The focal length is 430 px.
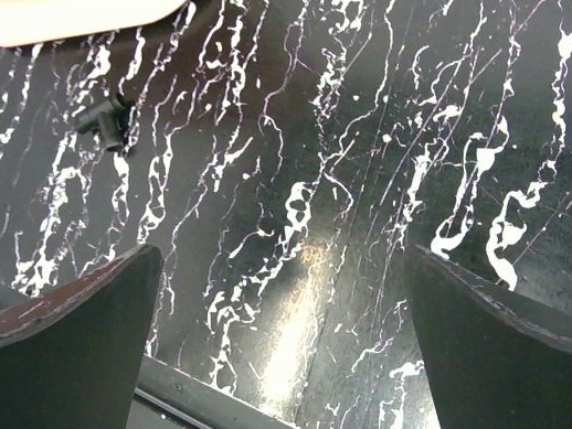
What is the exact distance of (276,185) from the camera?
404mm

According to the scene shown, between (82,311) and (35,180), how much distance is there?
1.666 ft

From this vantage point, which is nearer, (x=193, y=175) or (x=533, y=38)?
(x=533, y=38)

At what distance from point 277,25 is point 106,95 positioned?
22.2 cm

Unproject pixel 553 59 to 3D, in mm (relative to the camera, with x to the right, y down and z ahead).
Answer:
(209, -122, 332)

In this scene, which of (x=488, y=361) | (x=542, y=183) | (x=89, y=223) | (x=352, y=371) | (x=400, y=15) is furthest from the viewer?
(x=89, y=223)

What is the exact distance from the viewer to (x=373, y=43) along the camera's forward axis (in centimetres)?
38.9

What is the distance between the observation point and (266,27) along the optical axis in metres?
0.435

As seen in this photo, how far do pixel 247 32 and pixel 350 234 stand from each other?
0.238m

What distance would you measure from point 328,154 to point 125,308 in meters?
0.292

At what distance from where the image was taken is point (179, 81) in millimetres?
466

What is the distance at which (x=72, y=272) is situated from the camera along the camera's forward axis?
481mm

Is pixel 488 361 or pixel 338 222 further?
pixel 338 222

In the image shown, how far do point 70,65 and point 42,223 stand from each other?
0.660ft

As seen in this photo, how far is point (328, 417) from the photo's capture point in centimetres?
35.6

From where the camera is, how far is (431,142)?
14.08 inches

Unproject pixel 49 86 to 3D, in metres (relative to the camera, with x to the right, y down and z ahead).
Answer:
(-0.304, -0.165, 0.544)

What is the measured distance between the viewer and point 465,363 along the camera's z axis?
0.327 ft

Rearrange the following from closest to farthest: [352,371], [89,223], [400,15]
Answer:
[352,371], [400,15], [89,223]

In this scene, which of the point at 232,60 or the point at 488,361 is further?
the point at 232,60

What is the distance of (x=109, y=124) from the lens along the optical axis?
0.474 m

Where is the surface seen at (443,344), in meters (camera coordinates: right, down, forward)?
(0.041, 0.034, 0.113)

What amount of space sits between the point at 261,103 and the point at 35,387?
373 millimetres
